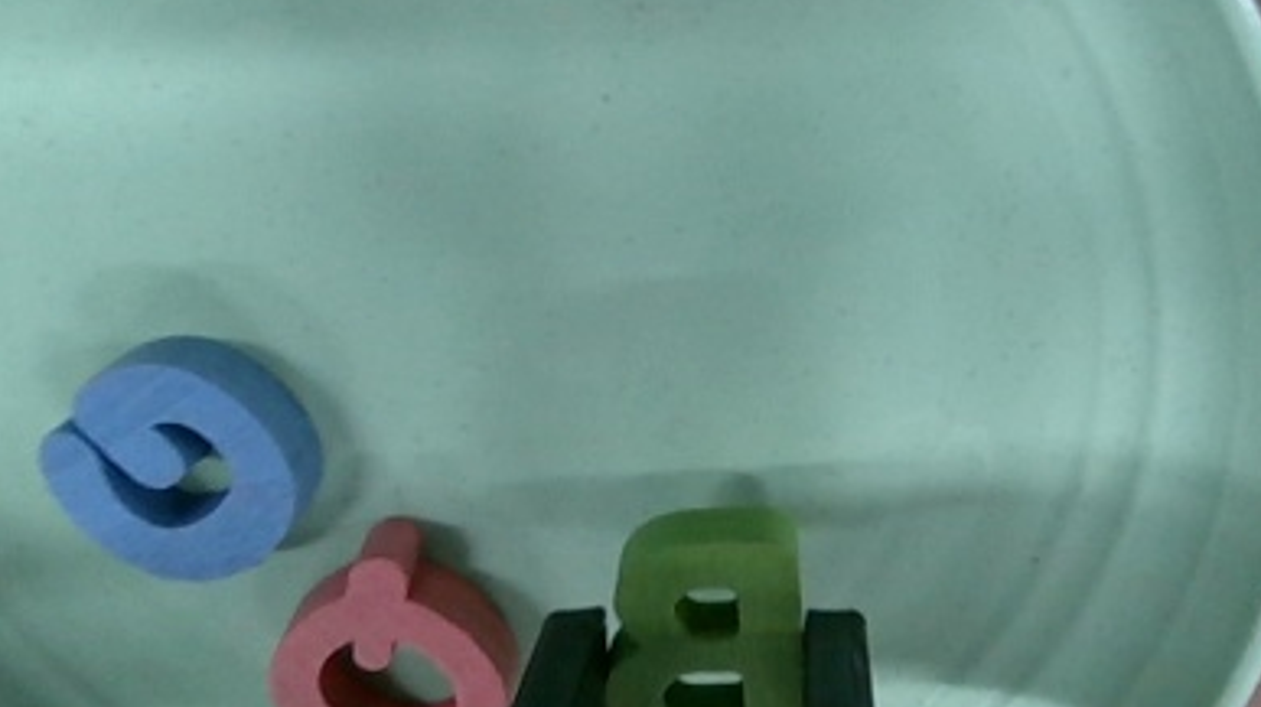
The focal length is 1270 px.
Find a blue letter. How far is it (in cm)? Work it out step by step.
Position in the image: (187, 461)
Endpoints: (98, 373), (273, 548)
Apparent size = √((273 - 98)² + (548 - 373)²) = 247 px
True size ≈ 3.1 cm
Depth = focal length × true size / apparent size = 1270 × 3.1 / 247 = 15.9 cm
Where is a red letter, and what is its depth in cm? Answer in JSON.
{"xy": [395, 649], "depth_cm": 17.5}
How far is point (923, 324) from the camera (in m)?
0.155
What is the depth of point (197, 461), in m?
0.162
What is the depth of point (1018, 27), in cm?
13.8
